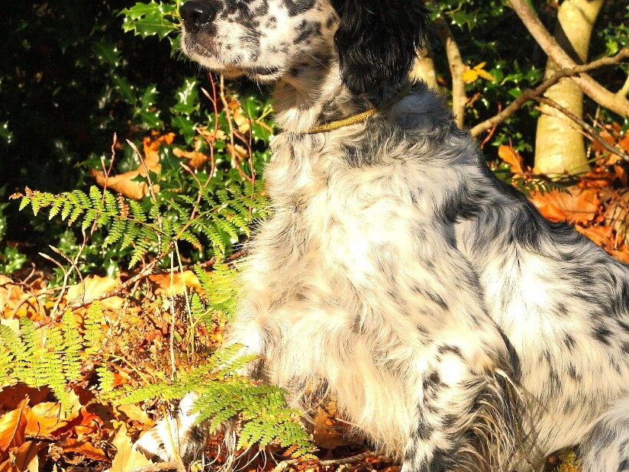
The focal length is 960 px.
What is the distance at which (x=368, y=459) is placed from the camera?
3.81 metres

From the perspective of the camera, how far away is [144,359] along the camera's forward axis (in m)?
4.13

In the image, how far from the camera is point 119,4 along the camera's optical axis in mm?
5472

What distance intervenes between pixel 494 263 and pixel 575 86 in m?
3.44

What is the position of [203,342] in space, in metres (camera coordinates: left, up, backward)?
(0.47, -0.45, -4.14)

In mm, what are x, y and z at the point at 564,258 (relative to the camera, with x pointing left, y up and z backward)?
(-895, -81, -3414)

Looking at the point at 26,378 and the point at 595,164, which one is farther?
the point at 595,164

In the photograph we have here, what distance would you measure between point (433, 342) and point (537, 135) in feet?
11.7

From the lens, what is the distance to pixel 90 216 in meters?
3.45

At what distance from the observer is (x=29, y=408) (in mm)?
3805

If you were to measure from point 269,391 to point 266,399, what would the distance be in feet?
0.18

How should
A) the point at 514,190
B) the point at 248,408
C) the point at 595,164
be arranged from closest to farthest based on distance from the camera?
the point at 248,408 → the point at 514,190 → the point at 595,164

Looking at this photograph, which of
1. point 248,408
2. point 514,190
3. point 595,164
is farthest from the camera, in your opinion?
point 595,164

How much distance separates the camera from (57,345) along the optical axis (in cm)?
319

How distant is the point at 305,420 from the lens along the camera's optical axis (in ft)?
12.7

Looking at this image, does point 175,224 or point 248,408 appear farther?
point 175,224

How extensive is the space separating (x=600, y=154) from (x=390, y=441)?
3.34 meters

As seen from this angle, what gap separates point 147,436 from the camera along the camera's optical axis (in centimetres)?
358

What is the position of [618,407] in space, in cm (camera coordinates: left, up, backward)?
(-103, -58, -322)

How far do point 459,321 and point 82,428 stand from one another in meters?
1.60

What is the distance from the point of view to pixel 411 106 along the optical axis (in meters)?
3.46

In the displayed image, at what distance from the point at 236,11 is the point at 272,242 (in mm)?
844

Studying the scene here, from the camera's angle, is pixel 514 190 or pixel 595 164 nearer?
pixel 514 190
